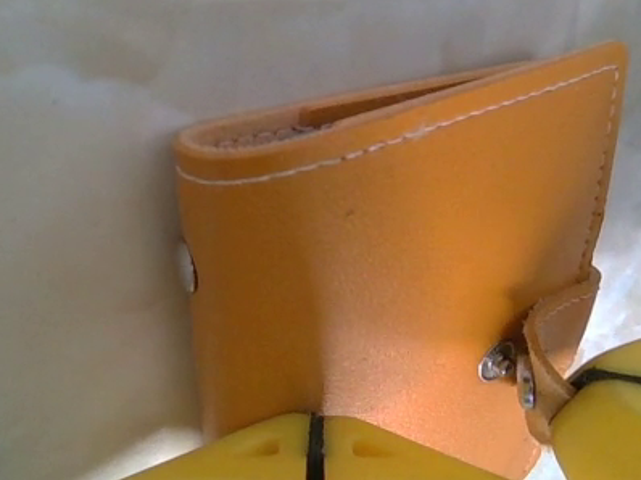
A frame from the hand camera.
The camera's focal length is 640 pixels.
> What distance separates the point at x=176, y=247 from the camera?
8 centimetres
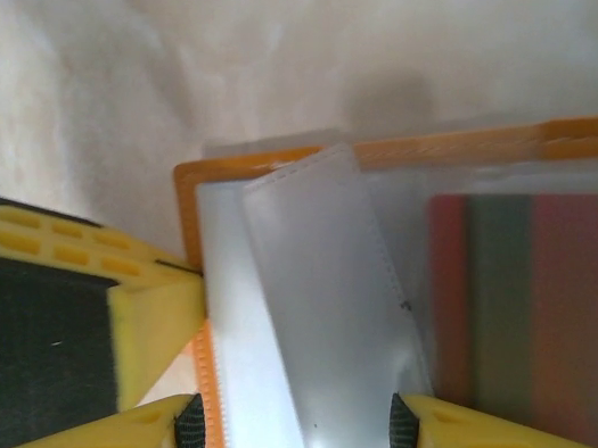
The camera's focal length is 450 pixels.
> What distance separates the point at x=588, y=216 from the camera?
7 centimetres
